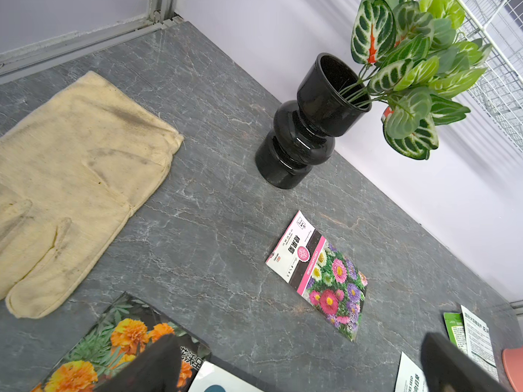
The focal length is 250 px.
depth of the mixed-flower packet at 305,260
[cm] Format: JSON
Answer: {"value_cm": 38.5}
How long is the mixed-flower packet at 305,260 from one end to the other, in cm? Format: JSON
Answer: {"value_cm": 17.0}
